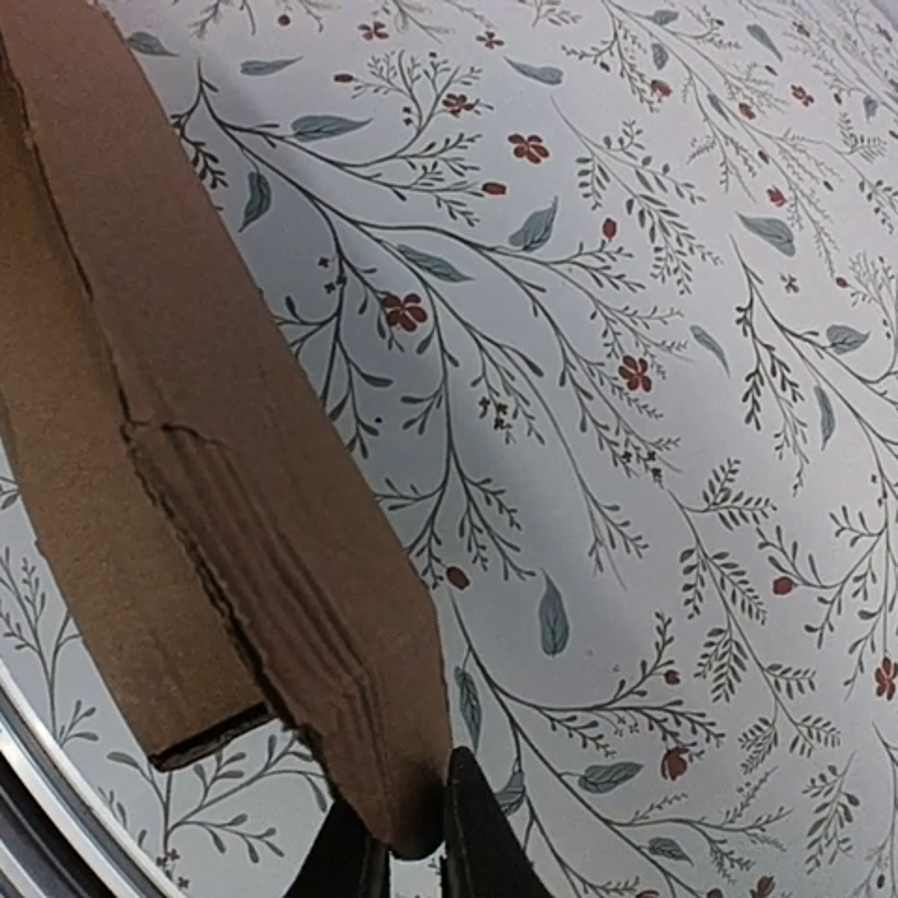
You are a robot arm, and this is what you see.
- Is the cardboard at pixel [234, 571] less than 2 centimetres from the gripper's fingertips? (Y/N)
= N
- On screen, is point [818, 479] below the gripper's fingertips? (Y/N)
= N
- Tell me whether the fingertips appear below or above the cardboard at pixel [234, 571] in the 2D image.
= below
